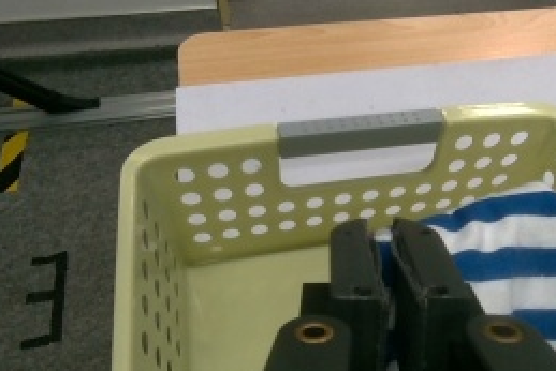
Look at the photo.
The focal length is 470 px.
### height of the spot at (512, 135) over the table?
71 mm.

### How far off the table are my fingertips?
136 mm.

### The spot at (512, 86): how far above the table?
0 mm.

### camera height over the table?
234 mm.

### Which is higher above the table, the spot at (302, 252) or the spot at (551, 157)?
The spot at (551, 157).

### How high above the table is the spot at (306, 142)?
77 mm.

